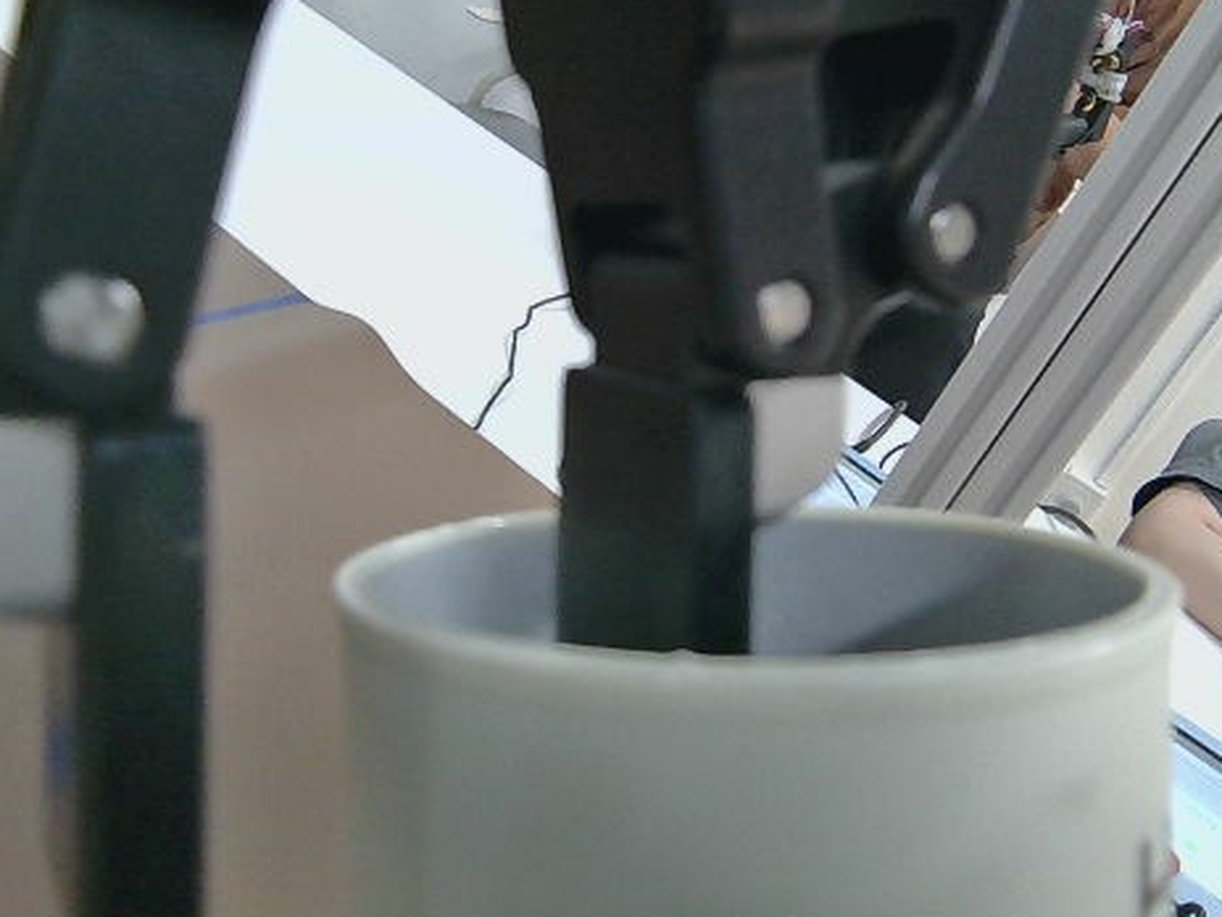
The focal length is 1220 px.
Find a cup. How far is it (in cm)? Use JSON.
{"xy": [920, 786], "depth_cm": 9.4}
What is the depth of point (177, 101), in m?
0.089
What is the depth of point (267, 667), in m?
0.509
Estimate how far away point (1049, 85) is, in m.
0.124
